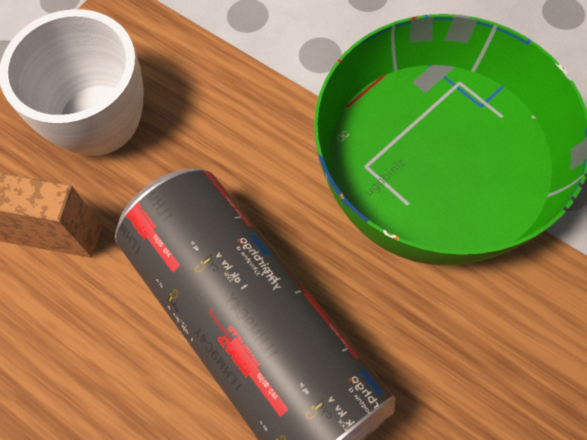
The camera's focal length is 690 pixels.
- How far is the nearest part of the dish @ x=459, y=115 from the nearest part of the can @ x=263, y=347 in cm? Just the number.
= 4
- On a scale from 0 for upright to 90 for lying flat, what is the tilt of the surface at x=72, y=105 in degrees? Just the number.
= 89
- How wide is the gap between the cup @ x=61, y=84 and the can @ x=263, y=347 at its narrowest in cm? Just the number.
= 4
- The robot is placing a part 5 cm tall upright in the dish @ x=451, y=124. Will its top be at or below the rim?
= No
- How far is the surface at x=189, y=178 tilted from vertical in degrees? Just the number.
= 58
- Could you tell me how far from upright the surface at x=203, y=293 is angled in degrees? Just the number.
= 66
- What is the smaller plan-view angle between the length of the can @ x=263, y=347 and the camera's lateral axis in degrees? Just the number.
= 52
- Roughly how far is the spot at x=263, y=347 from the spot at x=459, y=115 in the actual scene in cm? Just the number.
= 16
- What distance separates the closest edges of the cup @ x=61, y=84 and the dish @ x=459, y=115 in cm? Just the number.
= 8
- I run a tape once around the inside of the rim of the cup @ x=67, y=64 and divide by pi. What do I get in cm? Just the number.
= 5
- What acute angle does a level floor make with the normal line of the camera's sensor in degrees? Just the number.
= 67
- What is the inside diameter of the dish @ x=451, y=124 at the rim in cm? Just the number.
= 12
